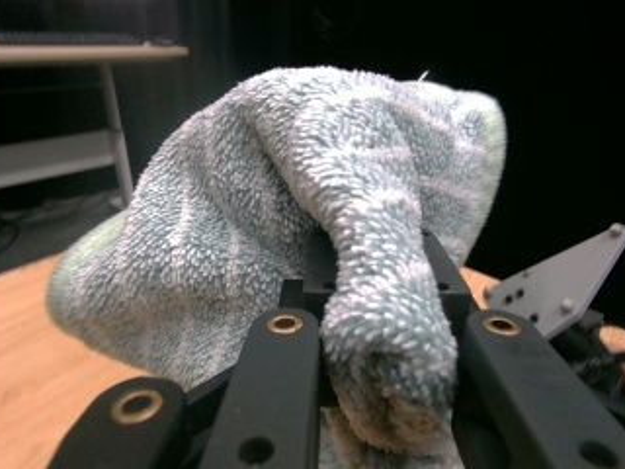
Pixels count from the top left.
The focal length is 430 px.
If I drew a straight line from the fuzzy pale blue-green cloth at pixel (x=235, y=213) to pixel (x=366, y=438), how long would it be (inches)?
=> Looks like 2.4 in.
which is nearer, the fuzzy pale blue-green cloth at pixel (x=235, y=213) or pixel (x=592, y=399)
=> I'd say pixel (x=592, y=399).
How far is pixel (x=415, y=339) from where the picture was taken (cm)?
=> That's 7.0 cm.
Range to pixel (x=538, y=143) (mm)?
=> Its depth is about 1014 mm.
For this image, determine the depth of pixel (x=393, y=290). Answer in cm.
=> Looks like 7.5 cm.
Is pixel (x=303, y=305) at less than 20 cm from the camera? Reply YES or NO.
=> YES.
